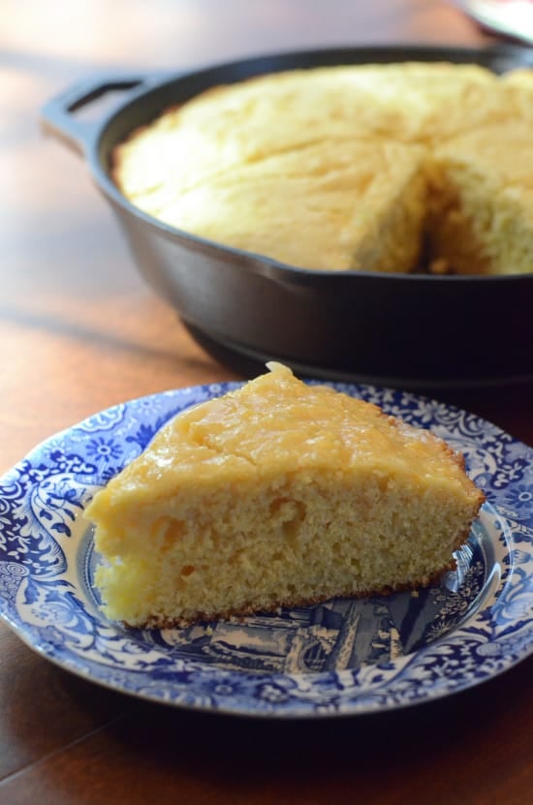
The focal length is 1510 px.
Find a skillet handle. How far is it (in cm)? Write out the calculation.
Location: (77, 101)
Edge pixels: (47, 133), (145, 77)
Span in the image = sqrt((145 - 47)^2 + (133 - 77)^2) = 113 px
Real span ≈ 5.4 cm
Distance = focal length * real span / span in the image = 1510 * 5.4 / 113 = 72.2 cm
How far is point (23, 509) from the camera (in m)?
0.49
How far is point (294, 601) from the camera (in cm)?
47.4
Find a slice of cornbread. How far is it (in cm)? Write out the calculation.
Location: (275, 506)
Edge pixels: (95, 538), (464, 474)
Span in the image = sqrt((464 - 95)^2 + (538 - 474)^2) = 375 px
Real span ≈ 11.6 cm
Distance = focal length * real span / span in the image = 1510 * 11.6 / 375 = 46.7 cm
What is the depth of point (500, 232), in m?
0.67
